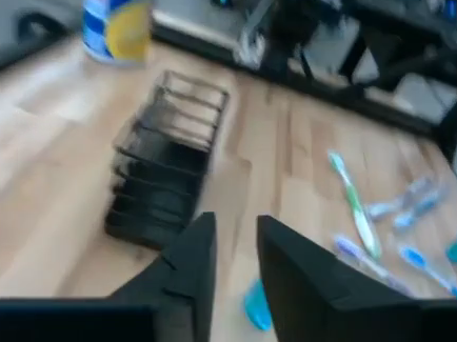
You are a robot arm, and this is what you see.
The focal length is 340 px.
<question>Say the move that gets the fingers lined up with the small teal bottle at (x=256, y=303). Use meters. Roughly is fine.</question>
<answer>Right 0.03 meters; down 0.13 meters.</answer>
<question>If the hand keeps moving straight where it points, how far until the fingertips are level with the small teal bottle at (x=256, y=303), in meters? Roughly is fine.</question>
<answer>Roughly 0.11 meters.</answer>
